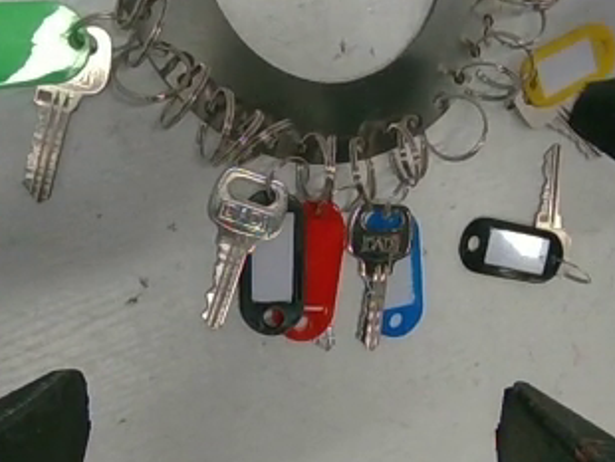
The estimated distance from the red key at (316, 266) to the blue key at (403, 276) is four centimetres.
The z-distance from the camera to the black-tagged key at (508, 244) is thirty centimetres.
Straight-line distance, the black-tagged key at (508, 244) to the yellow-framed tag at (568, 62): seven centimetres.
